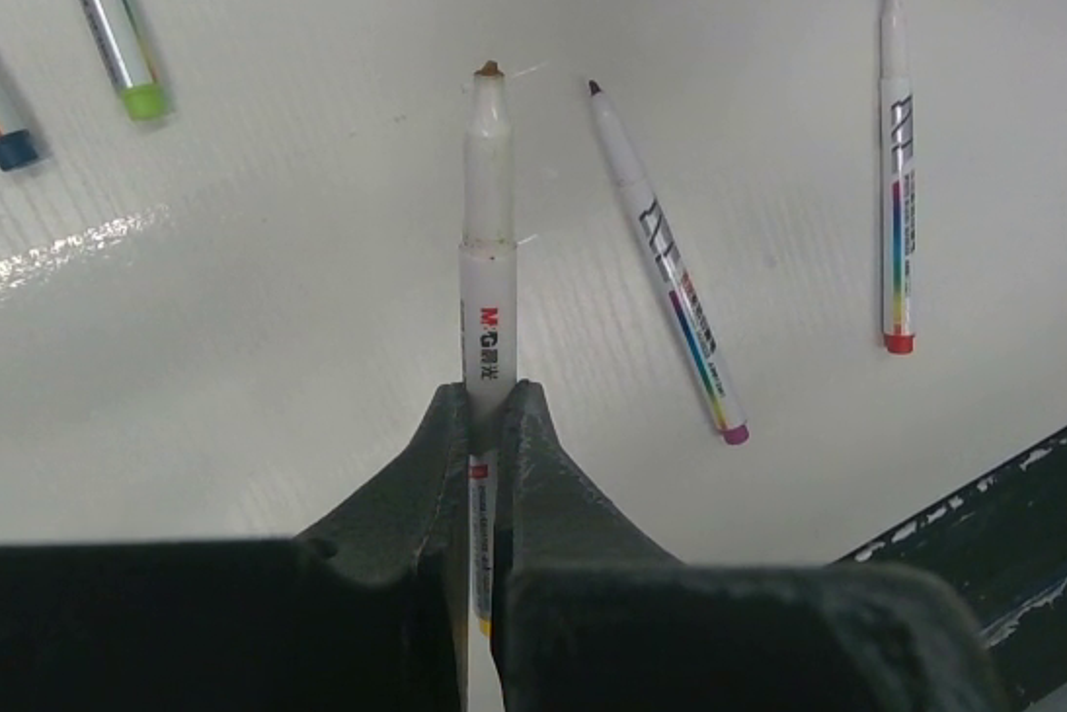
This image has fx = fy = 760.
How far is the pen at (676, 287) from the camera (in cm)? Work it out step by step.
Physical size ~ 13.4 cm
Edges: (590, 82), (742, 444)
Apparent size = sqrt((742 - 590)**2 + (444 - 82)**2) = 393 px
Depth = focal length * physical size / apparent size = 760 * 13.4 / 393 = 25.9 cm
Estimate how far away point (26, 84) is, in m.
0.189
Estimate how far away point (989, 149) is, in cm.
28.5
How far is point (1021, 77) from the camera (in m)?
0.284
